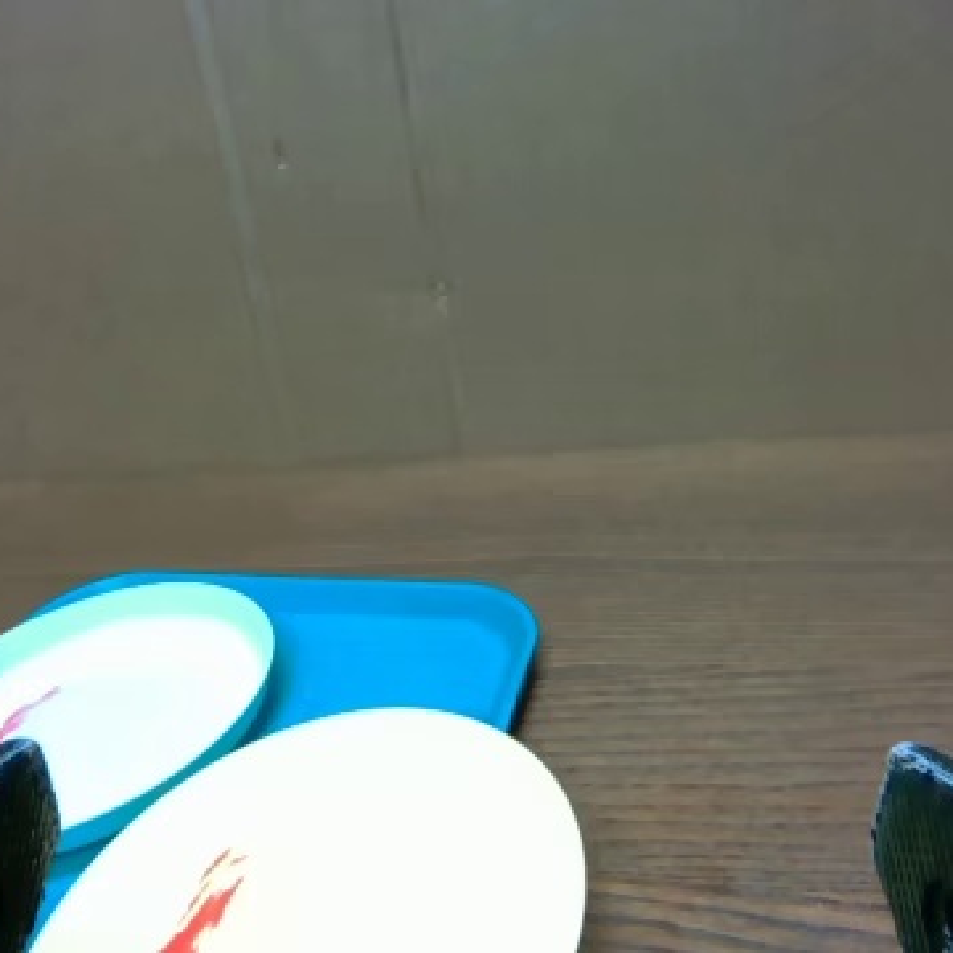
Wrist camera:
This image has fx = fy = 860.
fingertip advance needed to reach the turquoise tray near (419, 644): 29 centimetres
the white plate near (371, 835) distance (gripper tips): 24 centimetres
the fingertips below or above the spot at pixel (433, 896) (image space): above
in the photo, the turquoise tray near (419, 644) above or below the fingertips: above
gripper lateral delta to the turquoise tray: 2 centimetres to the left
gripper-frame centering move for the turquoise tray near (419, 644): 2 centimetres to the left / 19 centimetres down
